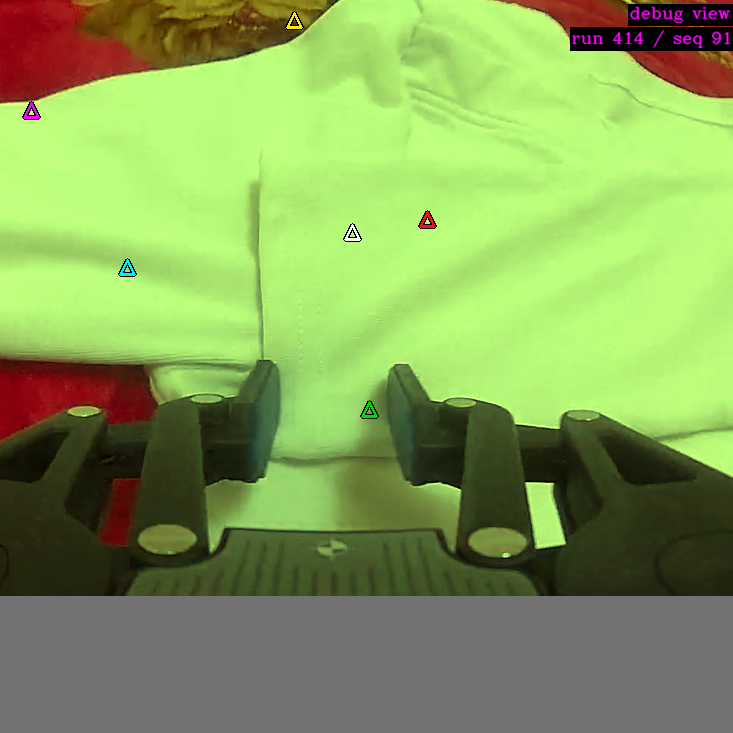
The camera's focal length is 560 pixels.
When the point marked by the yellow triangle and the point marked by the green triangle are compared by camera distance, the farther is the point marked by the yellow triangle.
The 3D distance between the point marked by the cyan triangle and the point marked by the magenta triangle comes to 9.5 cm.
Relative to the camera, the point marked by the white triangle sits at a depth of 18.1 cm.
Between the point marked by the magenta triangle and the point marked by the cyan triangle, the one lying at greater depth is the point marked by the magenta triangle.
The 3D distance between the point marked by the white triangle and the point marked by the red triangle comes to 2.7 cm.
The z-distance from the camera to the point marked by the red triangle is 18.8 cm.
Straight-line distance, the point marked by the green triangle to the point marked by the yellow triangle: 20.6 cm.
